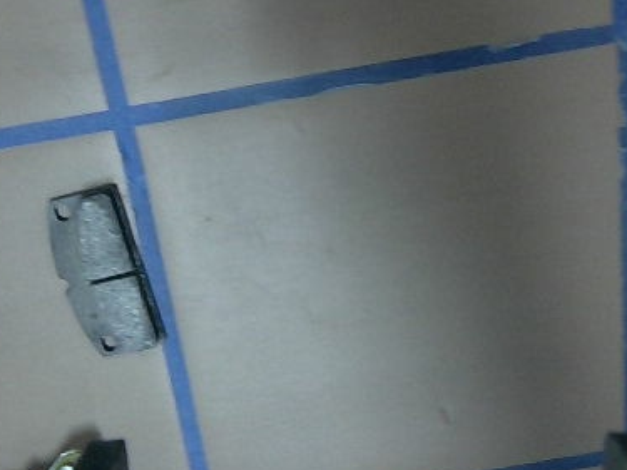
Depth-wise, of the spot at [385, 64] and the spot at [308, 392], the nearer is the spot at [385, 64].
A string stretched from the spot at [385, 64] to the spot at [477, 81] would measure 5 centimeters.
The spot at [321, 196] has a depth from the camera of 39 centimeters.
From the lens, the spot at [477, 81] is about 37 centimeters away.
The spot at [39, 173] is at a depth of 38 centimeters.
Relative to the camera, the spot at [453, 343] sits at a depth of 42 centimeters.
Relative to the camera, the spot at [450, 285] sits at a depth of 41 centimeters.
